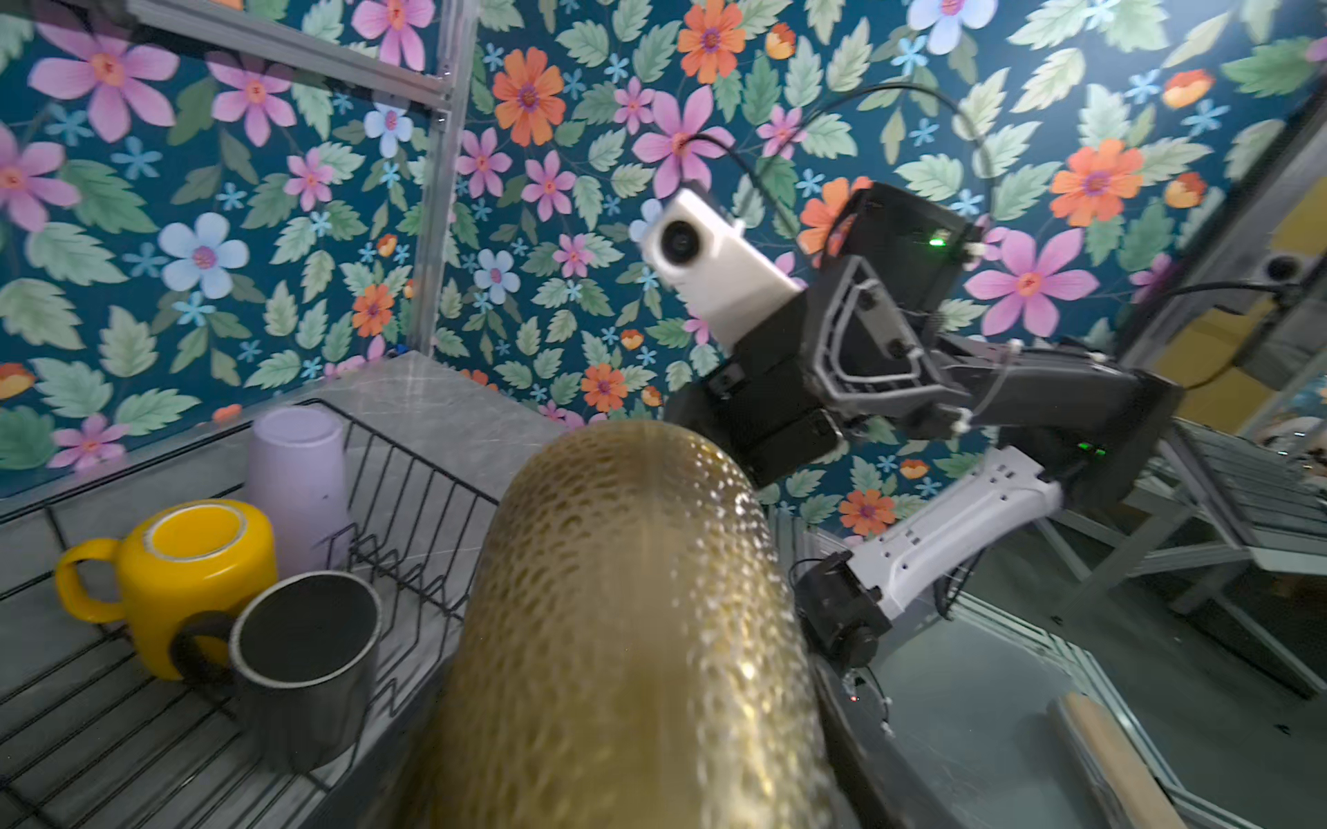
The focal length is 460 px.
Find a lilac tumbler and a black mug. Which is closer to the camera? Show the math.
Lilac tumbler: at (297, 456), depth ≈ 37.0 cm
Black mug: at (306, 631), depth ≈ 29.3 cm
Compare the depths: 29.3 < 37.0
Closer to the camera: black mug
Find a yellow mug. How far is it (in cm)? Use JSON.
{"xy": [195, 559], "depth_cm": 30.1}
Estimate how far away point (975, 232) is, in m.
0.27
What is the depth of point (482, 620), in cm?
7.8
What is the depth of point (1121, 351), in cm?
59.1
